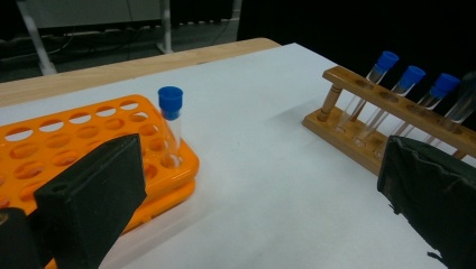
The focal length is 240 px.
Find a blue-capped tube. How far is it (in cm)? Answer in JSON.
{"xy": [171, 93], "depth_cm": 16.2}
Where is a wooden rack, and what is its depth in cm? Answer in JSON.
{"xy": [319, 121], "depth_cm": 33.6}
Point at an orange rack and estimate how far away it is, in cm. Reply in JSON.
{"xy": [45, 142], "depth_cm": 19.6}
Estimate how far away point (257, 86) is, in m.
0.412
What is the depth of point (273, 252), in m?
0.205
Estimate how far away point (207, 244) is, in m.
0.201
